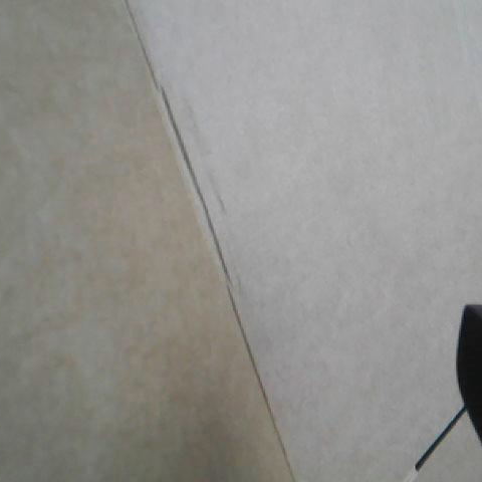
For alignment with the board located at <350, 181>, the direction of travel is right.
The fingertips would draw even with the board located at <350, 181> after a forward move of 4in.
